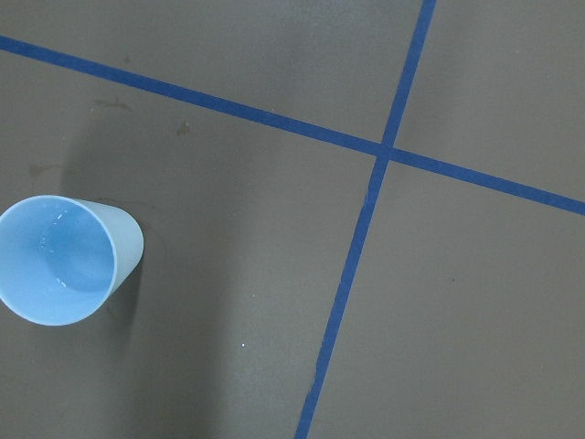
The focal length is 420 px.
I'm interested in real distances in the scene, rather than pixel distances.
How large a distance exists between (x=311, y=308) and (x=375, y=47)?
209 millimetres

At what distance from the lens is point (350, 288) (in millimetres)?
337

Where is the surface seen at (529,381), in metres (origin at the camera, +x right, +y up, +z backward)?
(0.197, -0.136, -0.350)

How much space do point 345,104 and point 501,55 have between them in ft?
0.417

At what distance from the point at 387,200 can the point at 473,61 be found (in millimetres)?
125

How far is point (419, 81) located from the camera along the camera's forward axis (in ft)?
1.066

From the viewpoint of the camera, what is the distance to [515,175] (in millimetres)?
334

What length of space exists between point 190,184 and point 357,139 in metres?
0.134

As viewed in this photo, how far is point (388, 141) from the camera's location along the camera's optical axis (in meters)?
0.328

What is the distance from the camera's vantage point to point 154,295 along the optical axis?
0.333 meters

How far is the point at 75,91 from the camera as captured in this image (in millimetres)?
317

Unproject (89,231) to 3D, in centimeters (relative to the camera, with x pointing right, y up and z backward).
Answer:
(-15.4, -1.1, -32.0)

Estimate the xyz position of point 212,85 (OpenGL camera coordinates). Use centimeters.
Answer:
(-6.1, 10.0, -32.0)

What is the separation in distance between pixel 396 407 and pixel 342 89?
0.854ft

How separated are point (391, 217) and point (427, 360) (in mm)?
122

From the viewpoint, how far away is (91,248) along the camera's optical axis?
12.63 inches

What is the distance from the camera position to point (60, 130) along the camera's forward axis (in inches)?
12.55

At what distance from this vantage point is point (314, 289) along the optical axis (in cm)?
33.6
